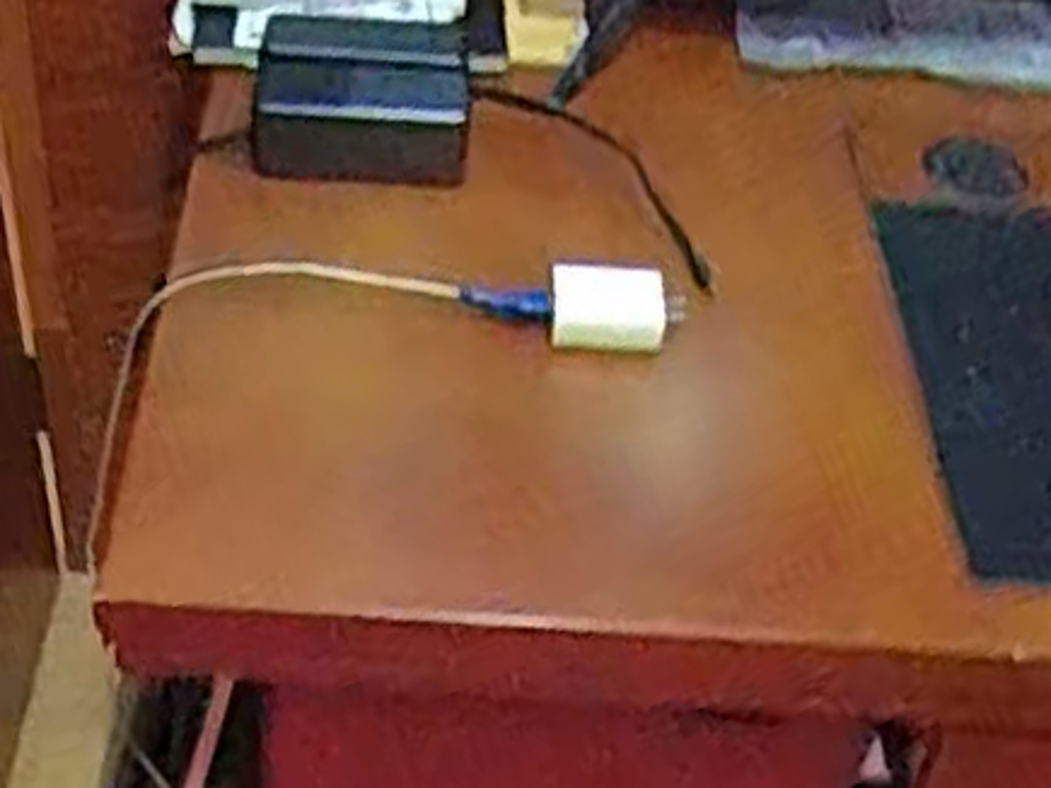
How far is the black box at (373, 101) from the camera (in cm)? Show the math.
Edge pixels: (251, 102), (471, 102)
Physical size ~ 13.9 cm
Size in the image = 471 - 251 = 220 px
Focal length ~ 1610 px
Distance = focal length * physical size / size in the image = 1610 * 13.9 / 220 = 101.7 cm
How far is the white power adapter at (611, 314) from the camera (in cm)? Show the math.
Edge pixels: (550, 310), (670, 311)
Physical size ~ 6.5 cm
Size in the image = sqrt((670 - 550)**2 + (311 - 310)**2) = 120 px
Distance = focal length * physical size / size in the image = 1610 * 6.5 / 120 = 87.2 cm
